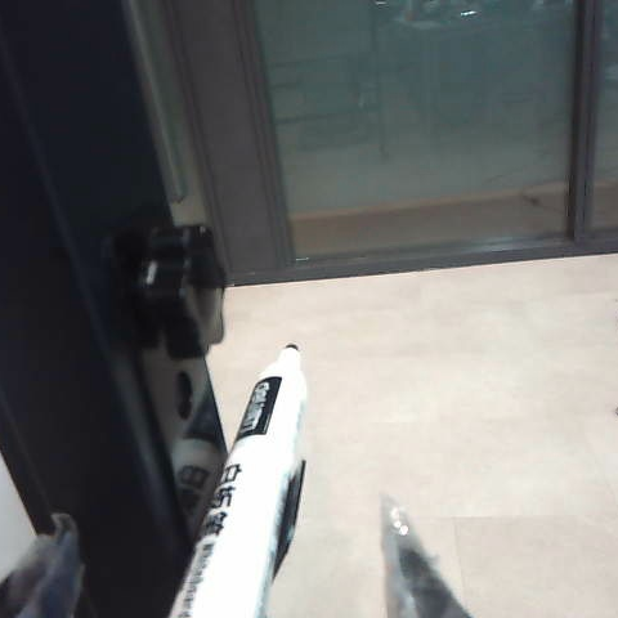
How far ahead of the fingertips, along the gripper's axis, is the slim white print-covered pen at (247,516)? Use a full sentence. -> To be level with the slim white print-covered pen at (247,516), the gripper must still advance 0.4 inches.
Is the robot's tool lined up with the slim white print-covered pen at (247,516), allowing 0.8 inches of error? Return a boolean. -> true
